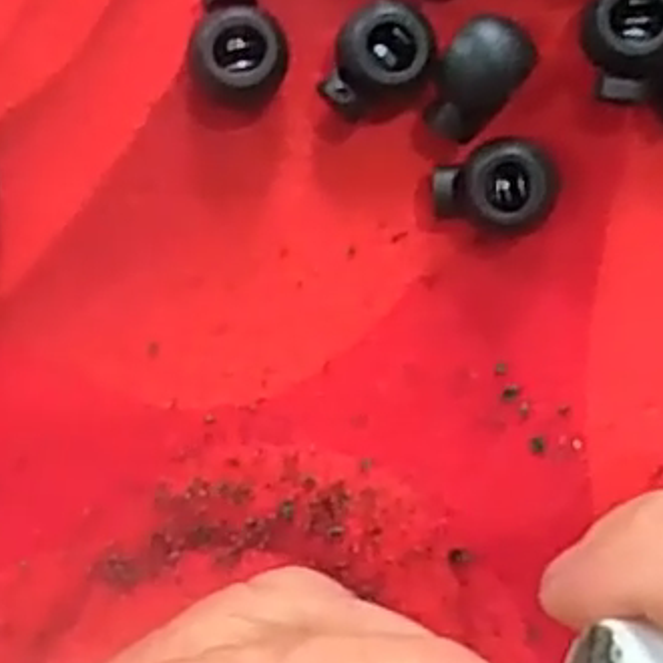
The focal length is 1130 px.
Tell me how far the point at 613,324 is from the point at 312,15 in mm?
71

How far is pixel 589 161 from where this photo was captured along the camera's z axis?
0.617 feet

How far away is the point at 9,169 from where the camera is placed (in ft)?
0.59

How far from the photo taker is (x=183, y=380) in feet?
0.62

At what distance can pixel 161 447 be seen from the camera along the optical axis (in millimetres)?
189

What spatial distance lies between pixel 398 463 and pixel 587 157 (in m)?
0.06

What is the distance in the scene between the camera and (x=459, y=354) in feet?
0.64

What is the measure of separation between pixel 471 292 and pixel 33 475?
3.13 inches

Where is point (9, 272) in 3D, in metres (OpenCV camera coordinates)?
(-0.053, -0.010, 0.181)

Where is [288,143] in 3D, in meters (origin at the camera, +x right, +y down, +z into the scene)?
(-0.007, -0.031, 0.186)

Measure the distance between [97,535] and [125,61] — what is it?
79mm

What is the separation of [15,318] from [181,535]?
1.81 inches

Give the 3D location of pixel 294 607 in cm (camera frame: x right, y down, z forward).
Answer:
(-0.6, 4.0, 16.6)

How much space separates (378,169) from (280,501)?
0.06m

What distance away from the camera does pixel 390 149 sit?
0.622 feet

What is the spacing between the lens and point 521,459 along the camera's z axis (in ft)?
0.65

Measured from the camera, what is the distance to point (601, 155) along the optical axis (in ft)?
0.61

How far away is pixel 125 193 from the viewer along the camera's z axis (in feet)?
0.60
